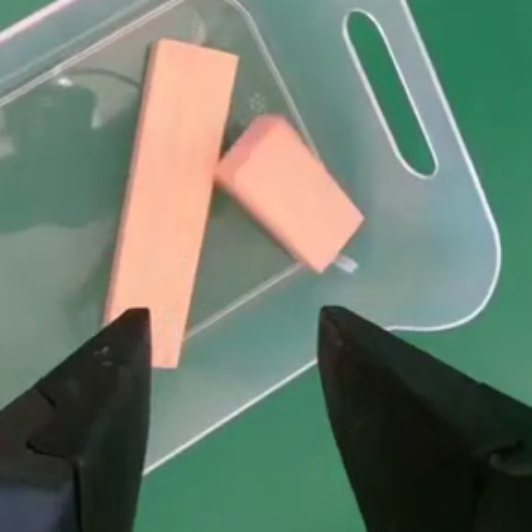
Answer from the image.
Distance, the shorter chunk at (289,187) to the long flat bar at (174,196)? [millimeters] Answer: ~44 millimeters
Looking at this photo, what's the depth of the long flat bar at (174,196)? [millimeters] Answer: It's about 215 millimeters away.
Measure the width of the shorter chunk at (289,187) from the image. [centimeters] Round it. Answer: Maybe 3 centimeters.
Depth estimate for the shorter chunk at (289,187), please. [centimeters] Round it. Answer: Its depth is about 22 centimeters.
